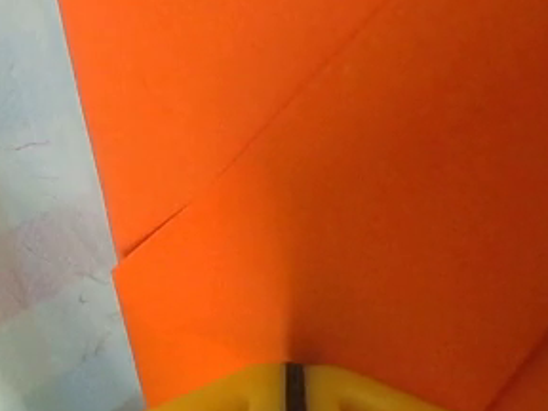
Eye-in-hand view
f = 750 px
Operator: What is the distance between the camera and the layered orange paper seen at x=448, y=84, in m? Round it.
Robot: 0.06 m.
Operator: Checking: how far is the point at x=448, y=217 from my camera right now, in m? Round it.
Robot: 0.06 m.
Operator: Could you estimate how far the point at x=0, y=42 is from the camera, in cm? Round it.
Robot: 13 cm.
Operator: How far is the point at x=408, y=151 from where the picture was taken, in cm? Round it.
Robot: 6 cm.
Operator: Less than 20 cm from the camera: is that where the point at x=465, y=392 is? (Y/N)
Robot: Y.
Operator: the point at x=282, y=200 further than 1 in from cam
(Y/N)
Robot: Y.
